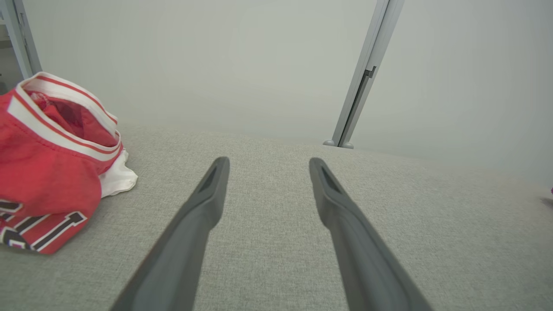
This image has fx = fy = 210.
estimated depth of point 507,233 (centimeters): 27.7
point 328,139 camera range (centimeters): 74.2
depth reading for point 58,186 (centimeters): 16.2
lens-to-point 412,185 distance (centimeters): 34.7
